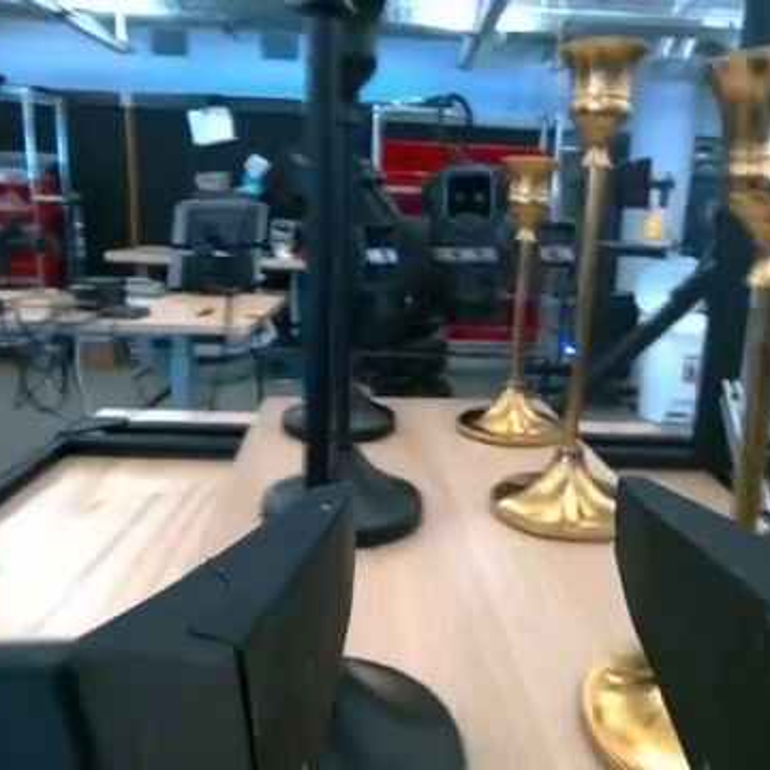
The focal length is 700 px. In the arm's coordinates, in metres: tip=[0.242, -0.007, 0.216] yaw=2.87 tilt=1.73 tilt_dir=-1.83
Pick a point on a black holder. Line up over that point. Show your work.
Black holder: pixel (386, 499)
Where the gripper would land: below the image
Offset right in the image ≈ -0.026 m
Offset up in the image ≈ 0.170 m
Image right, in the arm's axes = (cos(yaw), sin(yaw)) = (cos(2.87), sin(2.87)) = (-0.963, 0.268)
Image up, in the arm's axes = (-sin(yaw), cos(yaw)) = (-0.268, -0.963)
Move = offset right × image right + offset up × image up = -0.026 × (-0.963, 0.268) + 0.170 × (-0.268, -0.963) = (-0.021, -0.171) m
Goal = tip + move = (0.242, -0.007) + (-0.021, -0.171) = (0.221, -0.178) m
Length of the move = √((-0.021)² + (-0.171)²) = 0.172 m
Lined up before moving (within 0.02 m)? 0.172 ≥ 0.02, so no
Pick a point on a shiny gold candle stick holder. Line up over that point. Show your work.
Shiny gold candle stick holder: pixel (510, 424)
Where the gripper would land: below the image
Offset right in the image ≈ 0.041 m
Offset up in the image ≈ 0.309 m
Image right, in the arm's axes = (cos(yaw), sin(yaw)) = (cos(2.87), sin(2.87)) = (-0.963, 0.268)
Image up, in the arm's axes = (-sin(yaw), cos(yaw)) = (-0.268, -0.963)
Move = offset right × image right + offset up × image up = 0.041 × (-0.963, 0.268) + 0.309 × (-0.268, -0.963) = (-0.122, -0.287) m
Goal = tip + move = (0.242, -0.007) + (-0.122, -0.287) = (0.120, -0.294) m
Length of the move = √((-0.122)² + (-0.287)²) = 0.312 m
Lined up before moving (within 0.02 m)? 0.312 ≥ 0.02, so no
